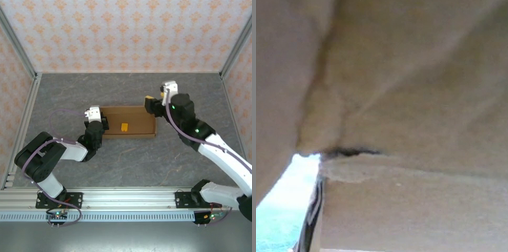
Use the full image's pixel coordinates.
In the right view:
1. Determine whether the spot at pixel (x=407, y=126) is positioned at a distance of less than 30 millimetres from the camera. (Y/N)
N
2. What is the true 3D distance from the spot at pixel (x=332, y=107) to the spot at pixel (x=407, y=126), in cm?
1.2 centimetres
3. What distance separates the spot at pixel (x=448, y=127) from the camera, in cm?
6.7 centimetres
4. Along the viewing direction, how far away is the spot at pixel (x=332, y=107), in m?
0.062 metres
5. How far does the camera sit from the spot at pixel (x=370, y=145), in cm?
6.7 centimetres
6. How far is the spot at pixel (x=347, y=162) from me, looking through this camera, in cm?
6.8 centimetres
